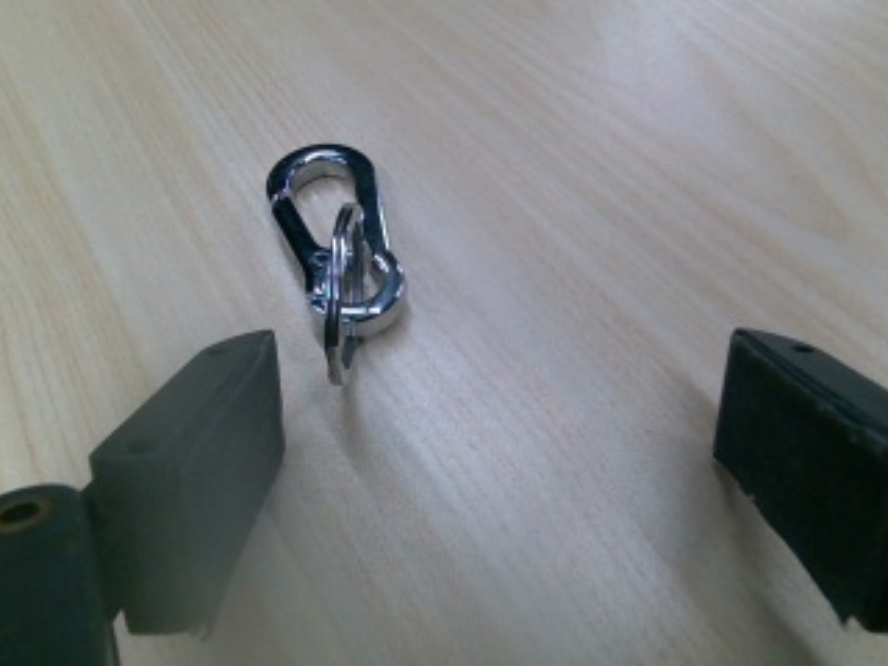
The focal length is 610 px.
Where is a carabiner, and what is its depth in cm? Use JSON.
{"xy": [362, 314], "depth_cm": 11.3}
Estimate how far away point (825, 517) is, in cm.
6.9
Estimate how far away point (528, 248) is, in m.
0.12
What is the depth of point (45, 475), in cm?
10.2
